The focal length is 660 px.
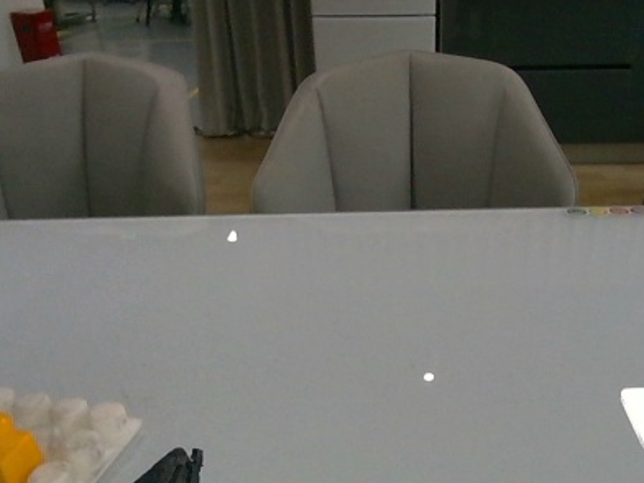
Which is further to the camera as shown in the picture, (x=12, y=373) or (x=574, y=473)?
(x=12, y=373)

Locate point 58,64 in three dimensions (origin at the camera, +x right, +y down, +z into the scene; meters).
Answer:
(-0.414, -0.276, 1.105)

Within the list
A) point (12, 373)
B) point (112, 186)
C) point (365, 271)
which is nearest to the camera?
point (12, 373)

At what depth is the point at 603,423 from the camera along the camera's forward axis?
1.568ft

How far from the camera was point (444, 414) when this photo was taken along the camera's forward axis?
503 millimetres

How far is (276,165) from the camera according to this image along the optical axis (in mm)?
967

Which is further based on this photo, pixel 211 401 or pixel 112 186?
pixel 112 186

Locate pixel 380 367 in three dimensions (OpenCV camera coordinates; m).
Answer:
(0.052, 0.111, 0.570)

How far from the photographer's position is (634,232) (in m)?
0.79

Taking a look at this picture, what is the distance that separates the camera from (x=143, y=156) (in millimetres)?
1009

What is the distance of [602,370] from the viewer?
54.1cm

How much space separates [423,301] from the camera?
0.67 metres

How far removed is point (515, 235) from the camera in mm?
804

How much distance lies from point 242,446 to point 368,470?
99mm

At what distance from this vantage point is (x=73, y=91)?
1087mm

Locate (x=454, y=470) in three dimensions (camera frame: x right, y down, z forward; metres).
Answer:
(0.093, 0.163, 0.445)

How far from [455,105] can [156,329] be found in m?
0.57

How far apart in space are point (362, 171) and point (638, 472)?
2.173 ft

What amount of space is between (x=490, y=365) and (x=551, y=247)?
266 millimetres

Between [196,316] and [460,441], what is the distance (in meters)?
0.32

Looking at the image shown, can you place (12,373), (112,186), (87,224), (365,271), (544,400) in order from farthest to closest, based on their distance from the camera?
(112,186)
(87,224)
(365,271)
(12,373)
(544,400)

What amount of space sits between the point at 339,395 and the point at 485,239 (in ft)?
1.15

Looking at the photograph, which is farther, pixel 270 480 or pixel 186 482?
pixel 270 480
